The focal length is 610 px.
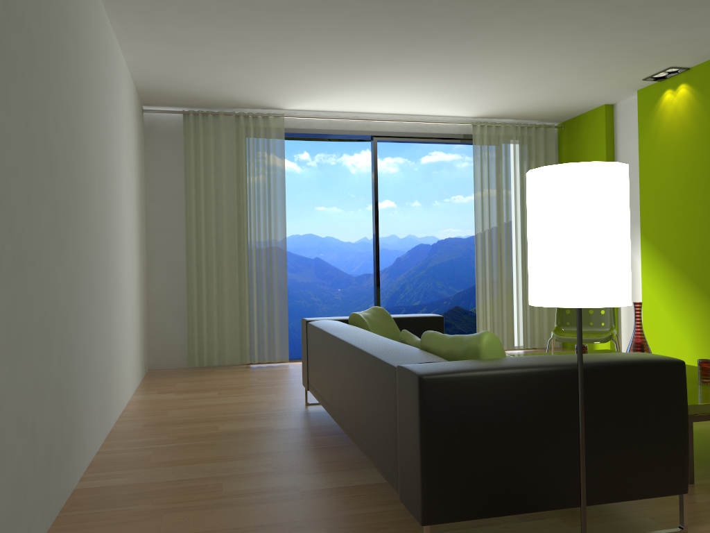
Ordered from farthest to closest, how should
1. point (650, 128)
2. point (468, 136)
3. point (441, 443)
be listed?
1. point (468, 136)
2. point (650, 128)
3. point (441, 443)

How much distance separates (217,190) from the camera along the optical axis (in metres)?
6.25

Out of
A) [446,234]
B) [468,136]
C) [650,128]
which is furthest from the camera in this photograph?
[446,234]

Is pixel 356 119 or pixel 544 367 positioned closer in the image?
pixel 544 367

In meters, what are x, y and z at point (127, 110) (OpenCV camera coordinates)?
(-1.81, -1.24, 4.89)

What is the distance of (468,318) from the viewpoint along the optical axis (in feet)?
42.2

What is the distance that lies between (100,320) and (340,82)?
3.06m

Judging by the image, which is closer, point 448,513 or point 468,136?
point 448,513

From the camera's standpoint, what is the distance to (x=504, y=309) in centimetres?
695

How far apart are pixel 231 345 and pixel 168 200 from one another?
1.60m

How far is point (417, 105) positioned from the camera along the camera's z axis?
248 inches

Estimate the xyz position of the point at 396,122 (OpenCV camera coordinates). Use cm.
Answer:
(46, -159, 681)

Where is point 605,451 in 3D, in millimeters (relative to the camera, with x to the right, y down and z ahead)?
(853, 629, 2093)

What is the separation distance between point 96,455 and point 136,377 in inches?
76.3

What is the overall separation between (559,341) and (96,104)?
3.65 meters

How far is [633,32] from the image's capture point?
445 centimetres

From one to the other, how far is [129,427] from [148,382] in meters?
1.68

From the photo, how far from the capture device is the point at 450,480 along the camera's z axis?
1966 millimetres

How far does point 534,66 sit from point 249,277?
3.35m

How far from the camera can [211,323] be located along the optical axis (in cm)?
621

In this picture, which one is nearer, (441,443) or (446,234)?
(441,443)

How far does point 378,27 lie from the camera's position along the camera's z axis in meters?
4.25

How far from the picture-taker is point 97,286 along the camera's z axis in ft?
11.3
